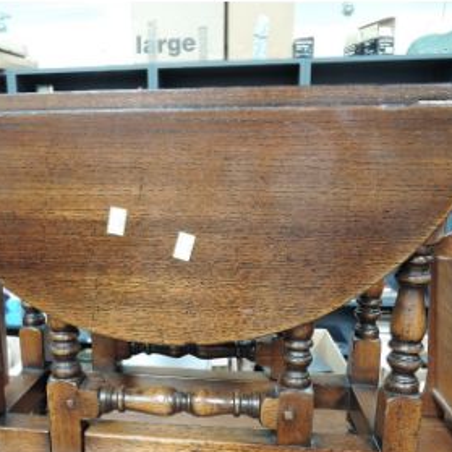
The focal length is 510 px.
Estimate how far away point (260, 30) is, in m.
2.434
